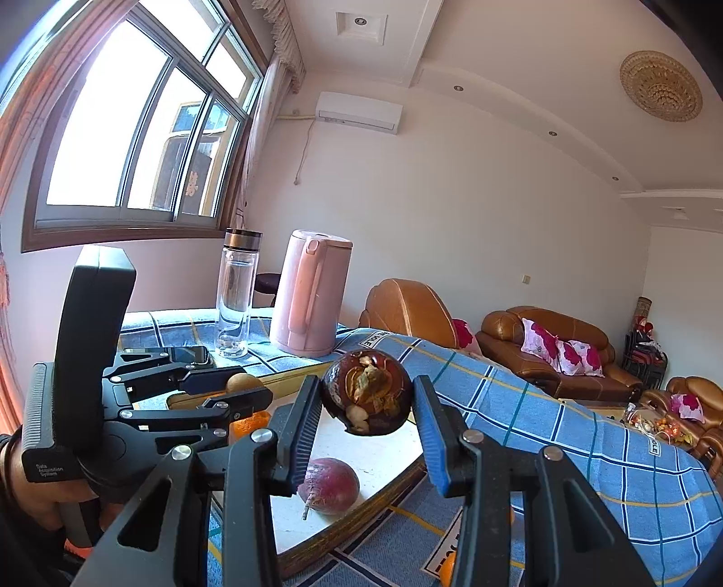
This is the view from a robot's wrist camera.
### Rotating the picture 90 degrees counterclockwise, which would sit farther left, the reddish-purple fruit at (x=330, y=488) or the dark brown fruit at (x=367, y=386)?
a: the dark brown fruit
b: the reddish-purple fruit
a: the dark brown fruit

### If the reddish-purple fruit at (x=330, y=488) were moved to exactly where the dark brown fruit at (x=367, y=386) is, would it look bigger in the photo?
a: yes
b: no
a: yes

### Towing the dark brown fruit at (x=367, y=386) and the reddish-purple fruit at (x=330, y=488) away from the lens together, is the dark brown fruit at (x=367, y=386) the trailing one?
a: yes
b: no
a: yes

